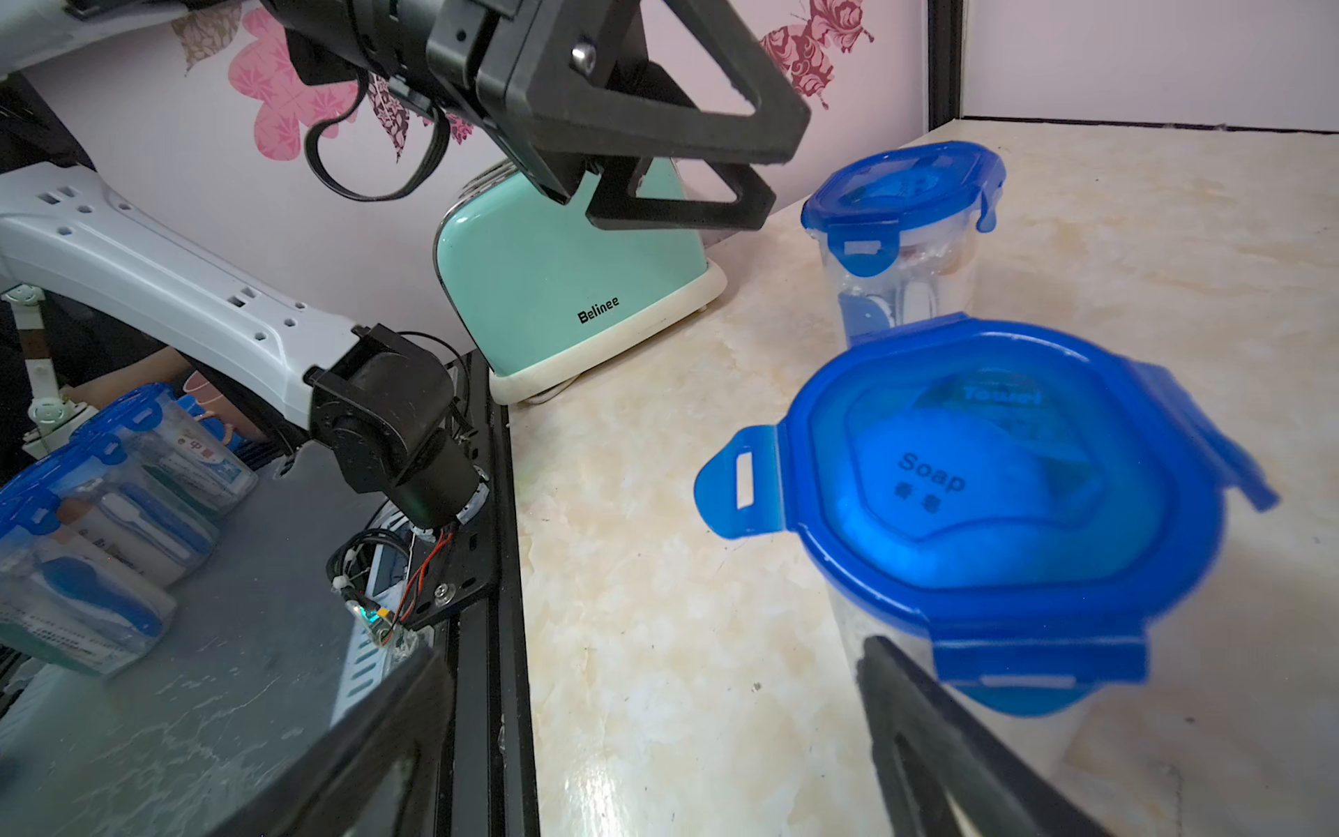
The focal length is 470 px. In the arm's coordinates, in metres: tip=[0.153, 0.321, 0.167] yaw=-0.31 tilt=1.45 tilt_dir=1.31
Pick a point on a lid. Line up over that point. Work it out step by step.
Lid: at (909, 187)
Where the gripper would land: below the picture
Error right in the picture ≈ 0.131 m
Error up in the picture ≈ 0.196 m
Picture right, in the arm's axes = (cos(yaw), sin(yaw)) = (cos(-0.31), sin(-0.31)) = (0.952, -0.305)
Picture up, in the arm's axes = (-sin(yaw), cos(yaw)) = (0.305, 0.952)
Move = error right * picture right + error up * picture up = 0.131 * (0.952, -0.305) + 0.196 * (0.305, 0.952) = (0.184, 0.147) m
Goal = tip + move = (0.153, 0.321) + (0.184, 0.147) = (0.337, 0.468) m
Distance to move = sqrt(0.184^2 + 0.147^2) = 0.236 m
Lined up to begin with (within 0.02 m)? 0.236 >= 0.02, so no
